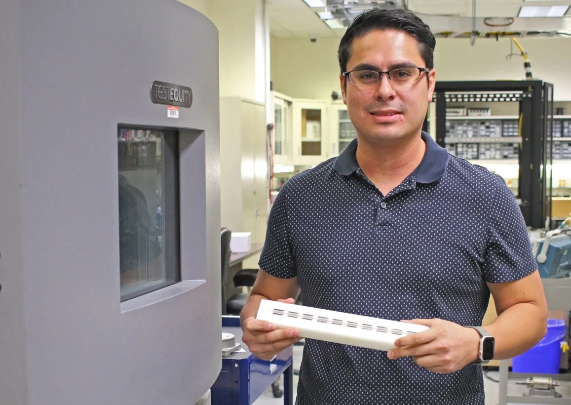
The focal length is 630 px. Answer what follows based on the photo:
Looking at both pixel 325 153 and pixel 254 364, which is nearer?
pixel 254 364

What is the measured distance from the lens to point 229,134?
198 inches

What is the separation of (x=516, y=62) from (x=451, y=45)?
827 millimetres

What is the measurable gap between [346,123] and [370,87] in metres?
6.64

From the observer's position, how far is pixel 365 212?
4.14 feet

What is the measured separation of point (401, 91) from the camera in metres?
1.18

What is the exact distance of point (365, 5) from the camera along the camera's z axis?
4.90 m

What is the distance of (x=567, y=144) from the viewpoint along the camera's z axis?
728 cm

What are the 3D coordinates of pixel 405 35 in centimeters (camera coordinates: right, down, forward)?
(23, -32, 121)

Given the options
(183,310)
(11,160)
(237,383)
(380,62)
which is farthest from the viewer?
(237,383)

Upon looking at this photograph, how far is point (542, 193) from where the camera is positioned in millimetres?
4868

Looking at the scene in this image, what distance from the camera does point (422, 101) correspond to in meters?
1.21

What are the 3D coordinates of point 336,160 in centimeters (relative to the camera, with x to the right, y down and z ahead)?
(11, -9, 134)

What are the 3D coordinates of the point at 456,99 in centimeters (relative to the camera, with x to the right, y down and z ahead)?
(133, -80, 485)

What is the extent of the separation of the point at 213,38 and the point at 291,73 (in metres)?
7.37

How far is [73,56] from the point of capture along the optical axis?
0.75 m

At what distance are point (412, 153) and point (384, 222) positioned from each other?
157 millimetres

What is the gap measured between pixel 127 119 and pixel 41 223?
0.18 metres

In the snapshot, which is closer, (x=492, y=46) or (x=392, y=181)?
(x=392, y=181)

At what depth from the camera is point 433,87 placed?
1.30 metres

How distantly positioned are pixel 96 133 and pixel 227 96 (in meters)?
4.75

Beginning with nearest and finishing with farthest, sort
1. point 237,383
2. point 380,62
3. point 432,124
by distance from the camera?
point 380,62 → point 237,383 → point 432,124

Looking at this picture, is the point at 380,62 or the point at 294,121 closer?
the point at 380,62
